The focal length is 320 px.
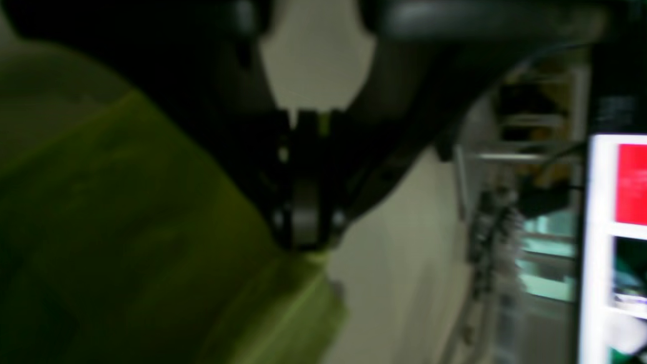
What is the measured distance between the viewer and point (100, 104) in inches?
5.46

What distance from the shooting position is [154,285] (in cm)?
15.5

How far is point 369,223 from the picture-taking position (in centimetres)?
35.6

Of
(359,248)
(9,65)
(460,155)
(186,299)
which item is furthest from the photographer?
(460,155)

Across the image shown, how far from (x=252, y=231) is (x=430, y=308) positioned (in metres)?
0.439

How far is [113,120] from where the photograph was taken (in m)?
0.142

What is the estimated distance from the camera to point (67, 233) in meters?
0.129

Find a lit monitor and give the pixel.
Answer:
[642, 265]

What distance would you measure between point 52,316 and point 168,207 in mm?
58

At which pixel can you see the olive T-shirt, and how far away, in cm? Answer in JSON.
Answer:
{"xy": [103, 265], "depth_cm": 13.8}

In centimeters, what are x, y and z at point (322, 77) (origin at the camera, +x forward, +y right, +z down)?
(27.2, -0.1, -8.9)

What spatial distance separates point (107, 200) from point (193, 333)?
0.271 ft

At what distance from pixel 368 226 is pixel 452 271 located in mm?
377

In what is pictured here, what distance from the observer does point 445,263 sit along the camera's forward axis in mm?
603

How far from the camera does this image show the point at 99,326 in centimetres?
13.7

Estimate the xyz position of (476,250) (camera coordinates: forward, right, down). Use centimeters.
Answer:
(77.3, 35.9, 16.2)

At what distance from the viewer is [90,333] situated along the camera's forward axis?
0.441 feet

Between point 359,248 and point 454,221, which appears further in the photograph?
point 454,221

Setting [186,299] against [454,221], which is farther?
[454,221]
